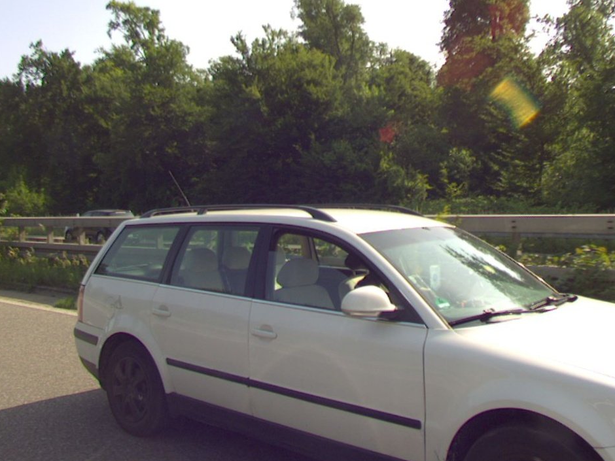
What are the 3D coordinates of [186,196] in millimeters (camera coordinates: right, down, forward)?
(-9699, -2687, 52274)

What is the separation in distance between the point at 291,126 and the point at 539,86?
16.3 metres

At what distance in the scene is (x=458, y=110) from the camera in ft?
158

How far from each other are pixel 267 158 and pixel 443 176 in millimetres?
14300

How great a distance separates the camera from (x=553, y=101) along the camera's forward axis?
40150 mm

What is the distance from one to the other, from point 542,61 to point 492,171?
7389mm

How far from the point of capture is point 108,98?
61.3 meters

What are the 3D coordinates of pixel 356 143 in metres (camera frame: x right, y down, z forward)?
(3.28, -5.71, 43.81)

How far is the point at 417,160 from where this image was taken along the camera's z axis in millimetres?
44236

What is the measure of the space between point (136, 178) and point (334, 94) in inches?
847

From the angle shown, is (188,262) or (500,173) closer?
(188,262)

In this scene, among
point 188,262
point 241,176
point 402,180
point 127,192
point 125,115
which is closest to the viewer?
point 188,262

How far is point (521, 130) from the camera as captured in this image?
40794 mm

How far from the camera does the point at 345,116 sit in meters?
44.2

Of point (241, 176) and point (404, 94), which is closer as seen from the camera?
point (241, 176)

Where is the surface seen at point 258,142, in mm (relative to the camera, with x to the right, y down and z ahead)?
(-3567, -6148, 46624)

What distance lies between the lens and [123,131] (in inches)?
2128

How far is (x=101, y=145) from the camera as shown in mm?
62008

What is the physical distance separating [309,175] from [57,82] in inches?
1157

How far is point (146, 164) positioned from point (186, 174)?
11.3 feet

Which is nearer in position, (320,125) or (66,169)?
(320,125)

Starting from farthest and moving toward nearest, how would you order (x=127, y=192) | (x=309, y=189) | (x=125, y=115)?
(x=127, y=192) > (x=125, y=115) > (x=309, y=189)

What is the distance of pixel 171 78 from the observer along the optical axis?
52800mm
